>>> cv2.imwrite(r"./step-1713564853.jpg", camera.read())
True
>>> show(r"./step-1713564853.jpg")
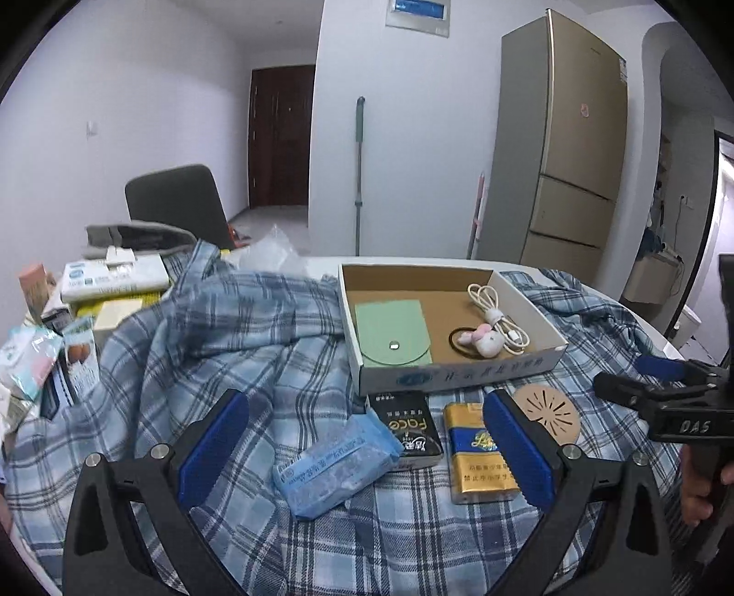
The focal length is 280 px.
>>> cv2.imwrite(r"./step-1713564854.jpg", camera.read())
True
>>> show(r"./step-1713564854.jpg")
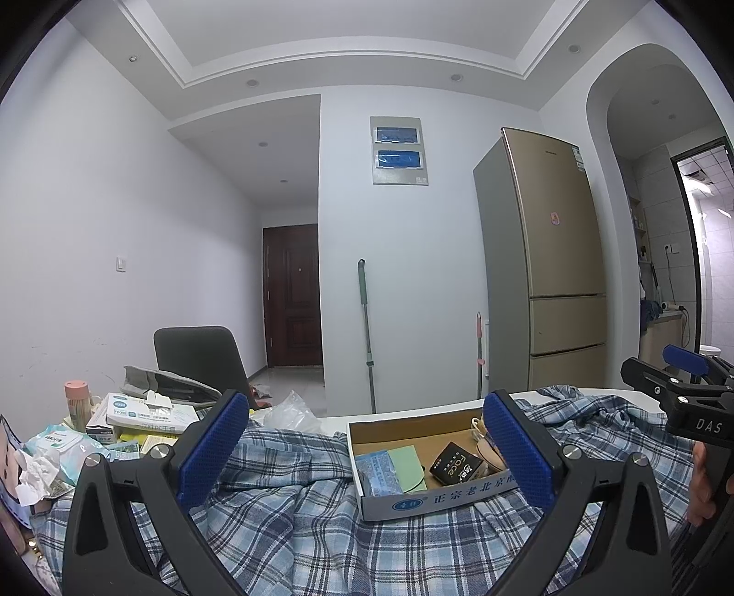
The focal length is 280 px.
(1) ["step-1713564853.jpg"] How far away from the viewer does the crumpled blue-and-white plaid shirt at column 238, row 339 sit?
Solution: 25.2 centimeters
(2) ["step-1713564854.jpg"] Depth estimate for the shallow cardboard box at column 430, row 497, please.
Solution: 23.6 centimeters
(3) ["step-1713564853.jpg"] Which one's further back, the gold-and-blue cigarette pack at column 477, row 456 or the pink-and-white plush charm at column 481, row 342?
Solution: the pink-and-white plush charm
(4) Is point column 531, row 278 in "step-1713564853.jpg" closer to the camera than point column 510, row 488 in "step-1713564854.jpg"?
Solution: no
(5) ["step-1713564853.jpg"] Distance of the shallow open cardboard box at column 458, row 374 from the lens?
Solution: 23.4 centimeters
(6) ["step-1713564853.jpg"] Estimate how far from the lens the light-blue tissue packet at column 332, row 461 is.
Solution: 14.8 centimeters
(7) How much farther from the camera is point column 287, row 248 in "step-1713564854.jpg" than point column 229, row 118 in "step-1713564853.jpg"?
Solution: 161.7 centimeters
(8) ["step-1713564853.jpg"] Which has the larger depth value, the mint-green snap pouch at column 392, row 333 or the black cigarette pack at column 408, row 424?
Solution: the mint-green snap pouch
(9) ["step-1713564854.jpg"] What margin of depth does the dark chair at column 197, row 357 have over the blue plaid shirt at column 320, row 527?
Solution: 64.5 centimeters
